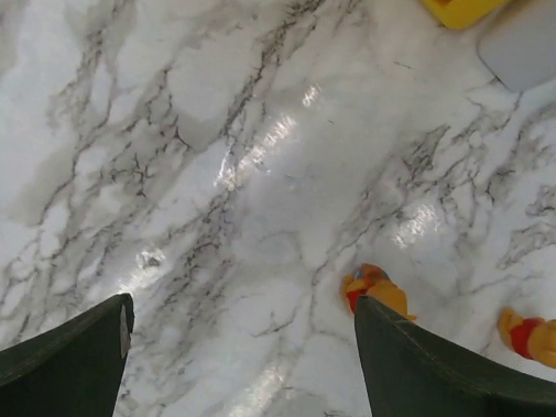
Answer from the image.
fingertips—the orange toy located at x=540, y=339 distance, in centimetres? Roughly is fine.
Straight-line range from the fingertips to the orange toy located at x=540, y=339: 20 centimetres.
